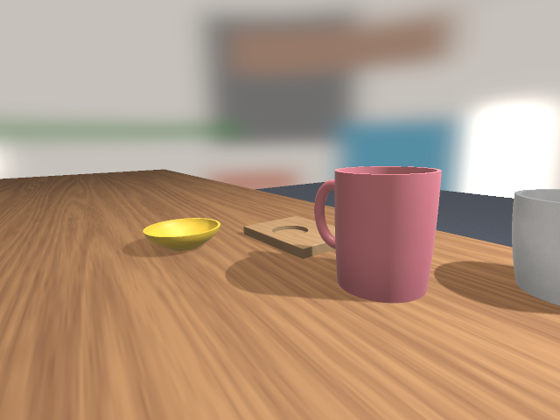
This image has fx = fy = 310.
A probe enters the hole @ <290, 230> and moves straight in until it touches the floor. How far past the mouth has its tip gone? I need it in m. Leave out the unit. 0.005
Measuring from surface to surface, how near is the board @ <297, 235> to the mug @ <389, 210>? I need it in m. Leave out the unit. 0.022
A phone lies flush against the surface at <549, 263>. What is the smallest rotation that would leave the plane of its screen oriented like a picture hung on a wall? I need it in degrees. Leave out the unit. 8
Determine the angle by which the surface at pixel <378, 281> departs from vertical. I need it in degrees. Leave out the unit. 4
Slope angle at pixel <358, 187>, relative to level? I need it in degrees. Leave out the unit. 90
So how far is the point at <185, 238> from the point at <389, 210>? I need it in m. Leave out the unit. 0.206
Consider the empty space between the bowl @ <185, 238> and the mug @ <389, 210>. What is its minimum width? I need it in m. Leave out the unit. 0.114
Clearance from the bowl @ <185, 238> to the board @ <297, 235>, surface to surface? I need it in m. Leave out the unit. 0.039
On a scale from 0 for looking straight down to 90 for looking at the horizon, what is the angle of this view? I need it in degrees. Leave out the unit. 78
